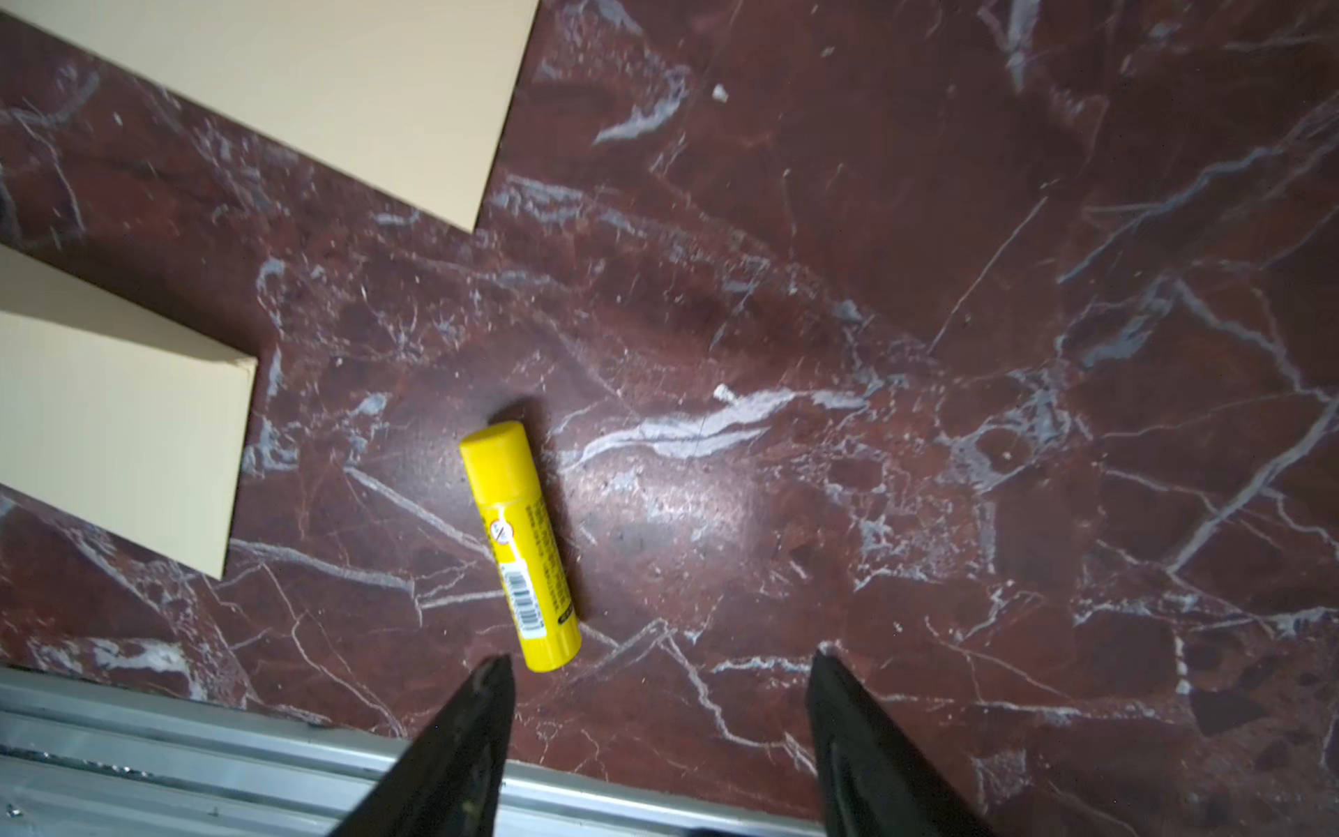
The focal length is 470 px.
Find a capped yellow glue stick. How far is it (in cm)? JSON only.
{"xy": [519, 547], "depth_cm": 18.7}
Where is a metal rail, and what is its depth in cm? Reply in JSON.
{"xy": [217, 754], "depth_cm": 25.9}
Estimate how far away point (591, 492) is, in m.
0.21
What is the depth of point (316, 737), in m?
0.25
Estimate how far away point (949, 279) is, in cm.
17.5
